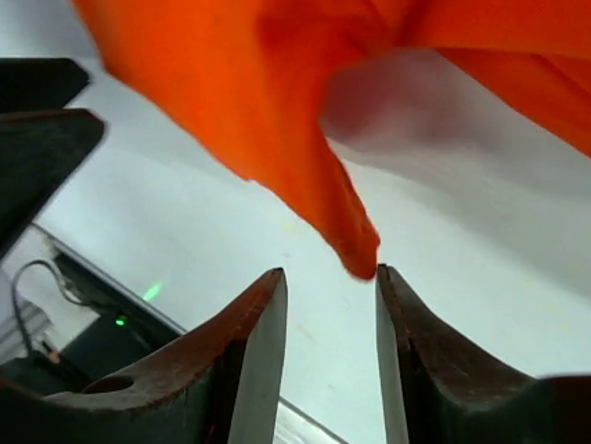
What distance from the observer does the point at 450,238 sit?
18.8 centimetres

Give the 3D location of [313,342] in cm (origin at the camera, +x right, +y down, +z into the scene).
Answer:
(1.1, 6.9, 31.7)

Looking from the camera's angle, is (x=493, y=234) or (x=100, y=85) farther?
(x=100, y=85)

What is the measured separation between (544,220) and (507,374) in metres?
0.097

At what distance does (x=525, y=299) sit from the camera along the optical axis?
0.185m

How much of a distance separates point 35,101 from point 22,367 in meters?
0.280

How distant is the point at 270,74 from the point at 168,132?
10.9 centimetres

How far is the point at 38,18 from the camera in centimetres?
26.7

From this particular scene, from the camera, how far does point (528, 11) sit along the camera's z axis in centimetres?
11.1

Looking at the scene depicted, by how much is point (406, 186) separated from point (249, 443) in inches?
4.36

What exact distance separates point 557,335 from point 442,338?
4.66 inches

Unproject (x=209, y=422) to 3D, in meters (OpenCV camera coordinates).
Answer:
(-0.011, 0.026, 0.073)

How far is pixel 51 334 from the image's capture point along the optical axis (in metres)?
0.762

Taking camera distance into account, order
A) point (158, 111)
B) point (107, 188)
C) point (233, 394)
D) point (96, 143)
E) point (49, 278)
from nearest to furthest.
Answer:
point (233, 394), point (96, 143), point (158, 111), point (107, 188), point (49, 278)

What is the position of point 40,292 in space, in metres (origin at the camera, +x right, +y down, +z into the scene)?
(-0.298, 0.083, 0.676)

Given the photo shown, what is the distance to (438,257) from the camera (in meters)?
0.200

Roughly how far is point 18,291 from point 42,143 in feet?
2.062

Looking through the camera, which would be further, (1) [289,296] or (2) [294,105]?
(1) [289,296]

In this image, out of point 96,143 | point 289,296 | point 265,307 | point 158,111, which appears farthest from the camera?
point 289,296

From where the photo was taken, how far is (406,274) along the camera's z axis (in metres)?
0.219

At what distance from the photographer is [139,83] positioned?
0.230 m

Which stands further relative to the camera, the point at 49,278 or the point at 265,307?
the point at 49,278

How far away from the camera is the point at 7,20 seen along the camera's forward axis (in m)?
0.286
